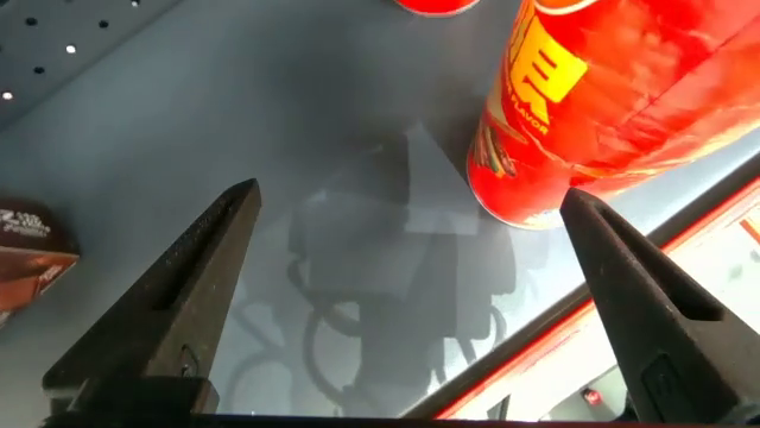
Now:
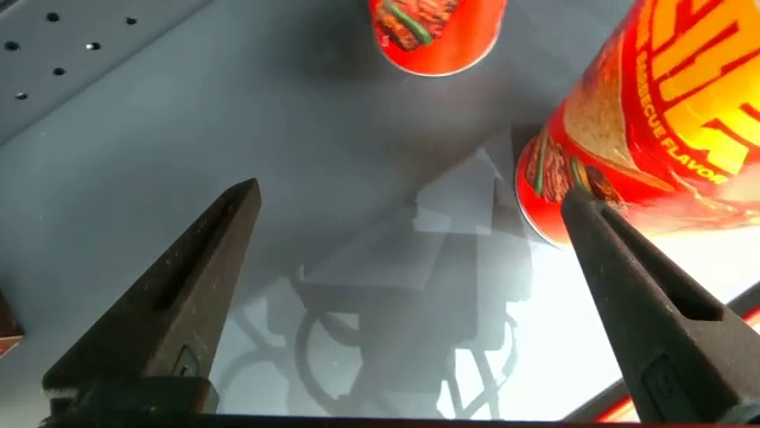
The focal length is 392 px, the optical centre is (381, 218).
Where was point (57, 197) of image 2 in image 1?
[101, 140]
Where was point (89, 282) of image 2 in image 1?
[134, 211]
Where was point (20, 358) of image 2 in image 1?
[76, 280]
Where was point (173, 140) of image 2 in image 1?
[205, 84]
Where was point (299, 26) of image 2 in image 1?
out of view
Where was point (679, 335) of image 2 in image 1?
on the gripper
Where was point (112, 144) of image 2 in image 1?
[149, 90]
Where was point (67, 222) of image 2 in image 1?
[111, 161]
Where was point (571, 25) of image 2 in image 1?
out of view
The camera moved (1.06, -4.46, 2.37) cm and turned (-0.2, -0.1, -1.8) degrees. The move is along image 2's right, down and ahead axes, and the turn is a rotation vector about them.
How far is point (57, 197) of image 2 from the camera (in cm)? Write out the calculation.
Match in image 1: (101, 140)
Lens distortion: small
With the camera's turn undone = (101, 140) rotated by (0.2, 0.1, 1.8) degrees = (104, 130)
Parallax in y = 130 - 197 = -67 px
Pixels from centre = 130 - 218 = -88 px
Depth = (focal length * move down - pixels from centre * move ahead) / parallax = (392 * (-4.46) - (-88) * 2.37) / (-67) = (-1748.32 - (-208.56)) / (-67) = -1539.76 / (-67) = 23.0 cm
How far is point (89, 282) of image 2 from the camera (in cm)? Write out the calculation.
Match in image 1: (134, 211)
Lens distortion: small
With the camera's turn undone = (134, 211) rotated by (0.2, 0.1, 1.8) degrees = (135, 202)
Parallax in y = 202 - 282 = -80 px
Pixels from centre = 202 - 218 = -16 px
Depth = (focal length * move down - pixels from centre * move ahead) / parallax = (392 * (-4.46) - (-16) * 2.37) / (-80) = (-1748.32 - (-37.92)) / (-80) = -1710.4 / (-80) = 21.4 cm
